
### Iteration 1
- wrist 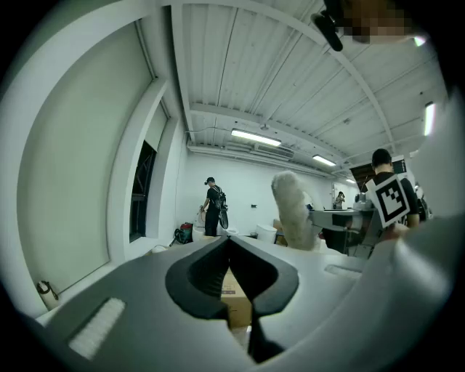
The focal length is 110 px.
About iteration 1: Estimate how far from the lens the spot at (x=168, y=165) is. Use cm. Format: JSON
{"estimate_cm": 177}
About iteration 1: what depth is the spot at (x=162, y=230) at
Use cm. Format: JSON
{"estimate_cm": 168}

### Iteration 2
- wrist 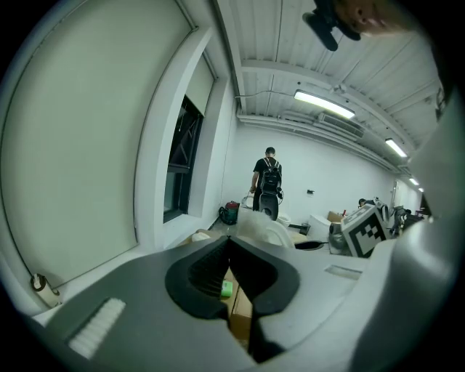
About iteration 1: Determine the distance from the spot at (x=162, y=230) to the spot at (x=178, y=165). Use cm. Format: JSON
{"estimate_cm": 145}
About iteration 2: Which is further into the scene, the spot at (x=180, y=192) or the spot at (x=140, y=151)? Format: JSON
{"estimate": "spot at (x=180, y=192)"}
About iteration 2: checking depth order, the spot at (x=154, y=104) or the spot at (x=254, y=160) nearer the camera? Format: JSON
{"estimate": "spot at (x=154, y=104)"}
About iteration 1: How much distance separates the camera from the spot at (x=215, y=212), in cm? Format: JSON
{"estimate_cm": 244}
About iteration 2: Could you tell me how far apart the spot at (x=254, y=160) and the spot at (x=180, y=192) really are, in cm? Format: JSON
{"estimate_cm": 202}
